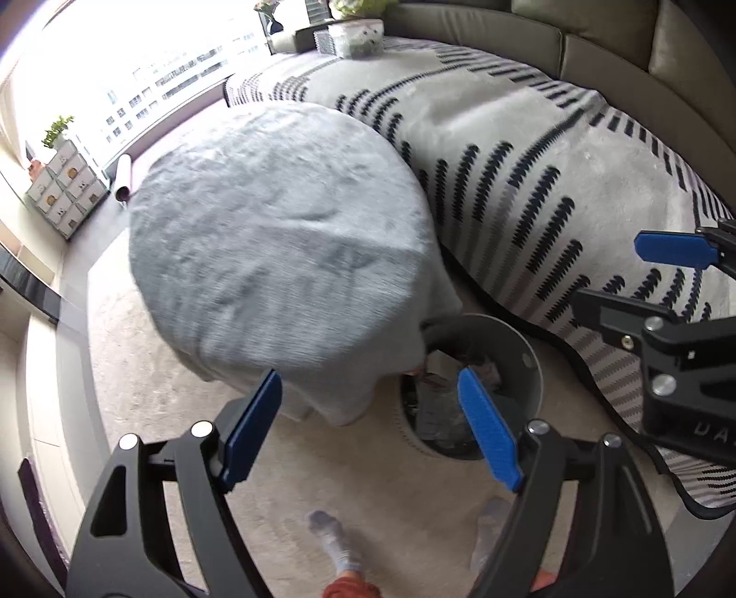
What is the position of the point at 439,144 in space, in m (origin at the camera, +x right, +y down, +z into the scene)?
(0.130, -0.288, 0.456)

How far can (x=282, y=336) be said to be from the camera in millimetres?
292

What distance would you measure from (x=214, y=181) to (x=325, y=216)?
29.0 centimetres

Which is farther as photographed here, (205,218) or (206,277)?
(205,218)

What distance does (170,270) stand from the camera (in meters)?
0.364

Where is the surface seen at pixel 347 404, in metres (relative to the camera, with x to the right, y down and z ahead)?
(-0.025, 0.120, 0.308)

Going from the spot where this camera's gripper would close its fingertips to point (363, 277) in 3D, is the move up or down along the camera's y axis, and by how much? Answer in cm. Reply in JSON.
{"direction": "up", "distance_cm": 5.8}

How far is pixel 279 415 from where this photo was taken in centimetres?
63.8

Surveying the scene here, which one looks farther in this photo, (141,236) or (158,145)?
(158,145)

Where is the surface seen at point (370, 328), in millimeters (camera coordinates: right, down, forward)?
(1, 30, 285)

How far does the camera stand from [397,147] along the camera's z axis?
20.98 inches

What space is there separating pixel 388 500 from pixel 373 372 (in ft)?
1.416

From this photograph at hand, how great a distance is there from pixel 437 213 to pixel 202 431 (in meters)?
0.616

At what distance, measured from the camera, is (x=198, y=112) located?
6.387 ft

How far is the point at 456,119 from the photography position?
0.457 m

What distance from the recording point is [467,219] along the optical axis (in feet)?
1.746

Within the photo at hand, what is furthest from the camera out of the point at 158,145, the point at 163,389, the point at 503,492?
the point at 158,145

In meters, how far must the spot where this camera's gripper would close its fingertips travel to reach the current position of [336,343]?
0.155

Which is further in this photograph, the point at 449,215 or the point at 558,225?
the point at 449,215

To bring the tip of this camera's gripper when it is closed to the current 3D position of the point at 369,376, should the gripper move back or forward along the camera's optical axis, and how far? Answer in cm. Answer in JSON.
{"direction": "forward", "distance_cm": 17.5}

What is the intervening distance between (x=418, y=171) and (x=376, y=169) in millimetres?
181

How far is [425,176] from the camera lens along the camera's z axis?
1.763 feet

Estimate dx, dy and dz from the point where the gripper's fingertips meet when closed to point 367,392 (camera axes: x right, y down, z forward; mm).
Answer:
(-2, 75, 187)

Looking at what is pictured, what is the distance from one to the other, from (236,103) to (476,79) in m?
1.155

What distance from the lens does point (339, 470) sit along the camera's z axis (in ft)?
1.847

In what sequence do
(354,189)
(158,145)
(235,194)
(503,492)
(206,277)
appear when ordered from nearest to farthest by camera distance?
(206,277), (354,189), (235,194), (503,492), (158,145)

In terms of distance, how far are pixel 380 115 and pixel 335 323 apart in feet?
1.594
